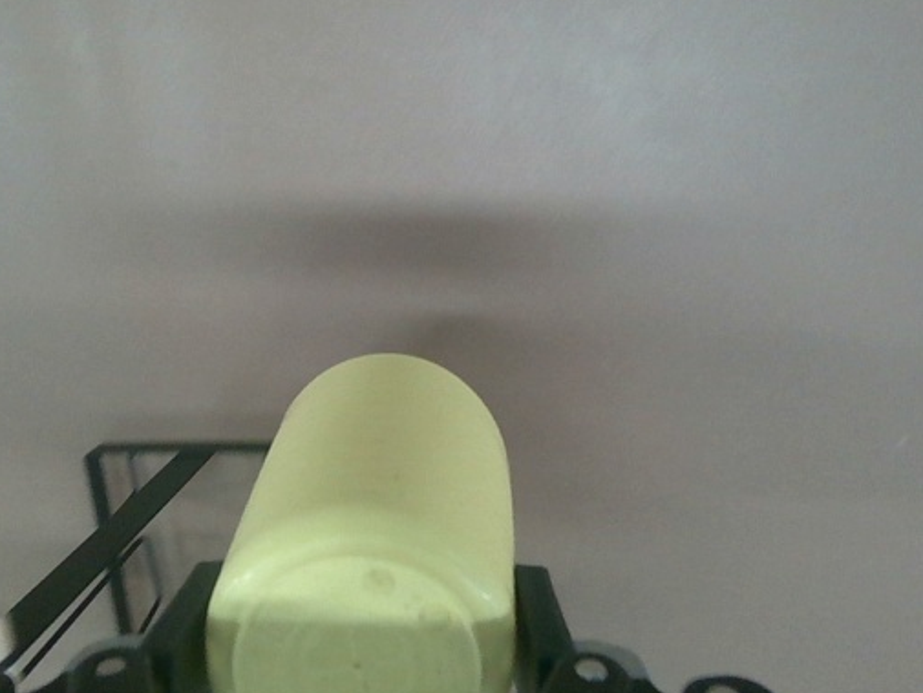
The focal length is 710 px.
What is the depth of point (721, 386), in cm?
34.4
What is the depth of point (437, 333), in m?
0.354
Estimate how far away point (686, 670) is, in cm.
38.6
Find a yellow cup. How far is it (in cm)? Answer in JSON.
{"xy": [370, 573], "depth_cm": 12.3}
